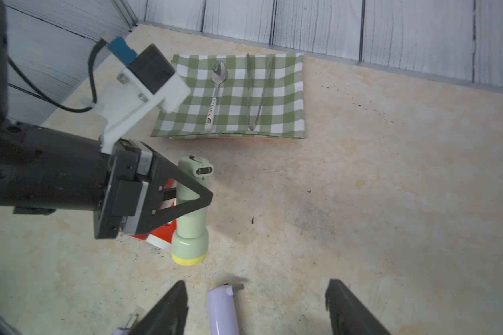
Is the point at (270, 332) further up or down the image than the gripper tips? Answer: down
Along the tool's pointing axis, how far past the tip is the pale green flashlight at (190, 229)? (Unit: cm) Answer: 11 centimetres
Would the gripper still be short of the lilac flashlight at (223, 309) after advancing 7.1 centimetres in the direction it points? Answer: yes
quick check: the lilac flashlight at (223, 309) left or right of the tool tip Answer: left
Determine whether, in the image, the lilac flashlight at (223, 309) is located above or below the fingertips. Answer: below
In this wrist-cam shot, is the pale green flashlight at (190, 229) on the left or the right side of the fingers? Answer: left
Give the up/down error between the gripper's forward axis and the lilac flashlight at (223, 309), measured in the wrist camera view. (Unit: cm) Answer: down by 17 centimetres
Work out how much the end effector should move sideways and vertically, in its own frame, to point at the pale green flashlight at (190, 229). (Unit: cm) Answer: left by 8 centimetres; down by 6 centimetres
